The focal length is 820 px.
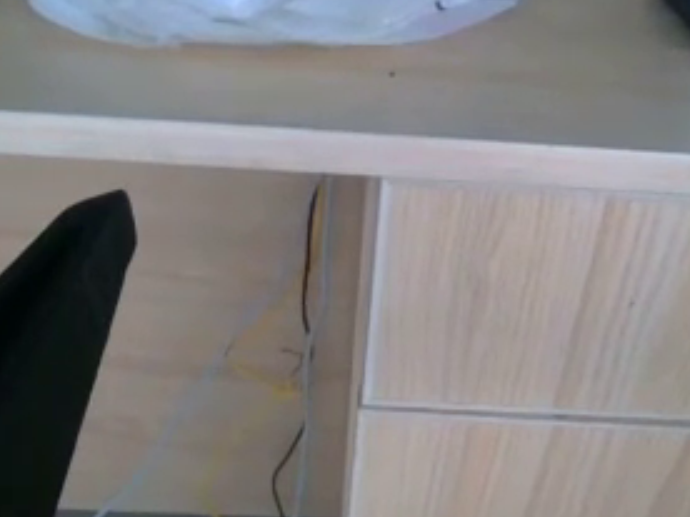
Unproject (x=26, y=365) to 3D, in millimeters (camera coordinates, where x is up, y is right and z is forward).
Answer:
(-12, -35, 91)

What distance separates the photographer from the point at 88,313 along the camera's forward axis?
0.111 meters

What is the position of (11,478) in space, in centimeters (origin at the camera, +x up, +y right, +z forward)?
(-2.3, -3.5, 8.7)

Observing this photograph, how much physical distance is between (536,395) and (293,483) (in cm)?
80.2

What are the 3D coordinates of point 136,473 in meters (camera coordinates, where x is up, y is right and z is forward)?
(-0.302, -0.292, 1.150)

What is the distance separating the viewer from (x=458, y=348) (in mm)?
365

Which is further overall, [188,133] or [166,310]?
[166,310]

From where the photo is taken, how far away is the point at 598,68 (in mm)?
353

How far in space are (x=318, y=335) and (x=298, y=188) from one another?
0.206m

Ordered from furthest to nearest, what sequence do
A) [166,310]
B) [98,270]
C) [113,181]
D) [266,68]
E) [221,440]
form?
[221,440], [166,310], [113,181], [266,68], [98,270]

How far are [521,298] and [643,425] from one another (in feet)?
0.364

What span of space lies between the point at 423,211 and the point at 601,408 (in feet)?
0.488

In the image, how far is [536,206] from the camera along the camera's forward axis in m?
0.312

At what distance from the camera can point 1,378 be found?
0.090 m

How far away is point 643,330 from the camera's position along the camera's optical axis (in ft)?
1.162

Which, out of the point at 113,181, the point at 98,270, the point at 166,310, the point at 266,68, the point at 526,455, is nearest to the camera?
the point at 98,270

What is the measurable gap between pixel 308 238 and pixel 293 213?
0.034 metres

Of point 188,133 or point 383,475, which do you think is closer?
point 188,133

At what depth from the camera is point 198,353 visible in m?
0.992

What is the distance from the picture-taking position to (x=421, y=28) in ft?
1.173

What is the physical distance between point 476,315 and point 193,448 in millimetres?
831

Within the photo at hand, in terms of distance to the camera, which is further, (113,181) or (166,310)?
(166,310)

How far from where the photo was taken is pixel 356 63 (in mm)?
347
